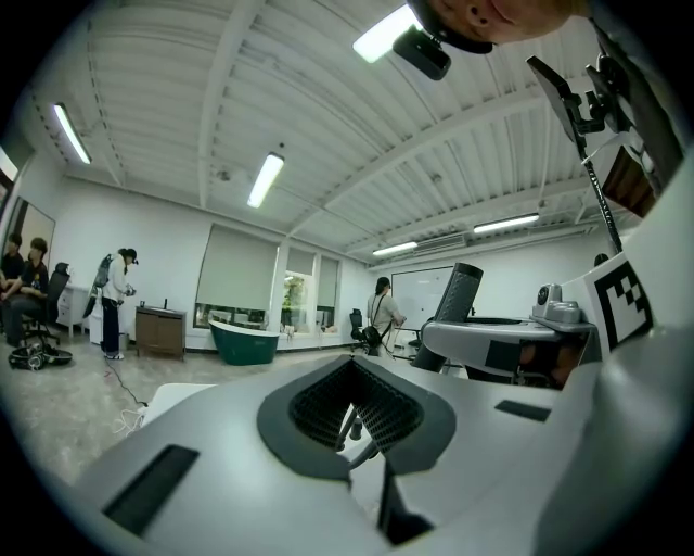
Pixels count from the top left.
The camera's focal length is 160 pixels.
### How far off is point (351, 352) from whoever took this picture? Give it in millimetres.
approximately 4020 mm

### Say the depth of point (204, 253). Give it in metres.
approximately 2.577 m

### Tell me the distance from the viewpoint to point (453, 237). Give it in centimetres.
approximately 323.2 cm

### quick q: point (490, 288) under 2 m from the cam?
no

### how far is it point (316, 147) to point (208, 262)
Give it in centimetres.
approximately 289.0 cm

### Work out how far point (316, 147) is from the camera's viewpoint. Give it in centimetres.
approximately 162.7 cm

